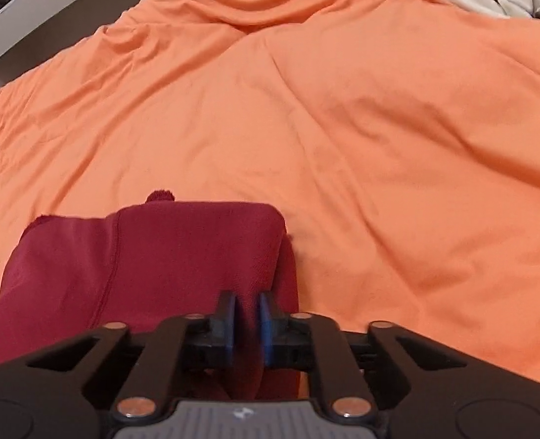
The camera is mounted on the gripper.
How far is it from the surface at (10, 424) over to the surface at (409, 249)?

21.4cm.

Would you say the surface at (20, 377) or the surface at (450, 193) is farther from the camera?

The surface at (450, 193).

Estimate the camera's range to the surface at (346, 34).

38.9cm.

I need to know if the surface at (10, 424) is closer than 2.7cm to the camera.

No.

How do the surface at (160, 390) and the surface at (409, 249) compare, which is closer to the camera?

The surface at (160, 390).

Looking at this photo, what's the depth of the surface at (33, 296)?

18.9cm.

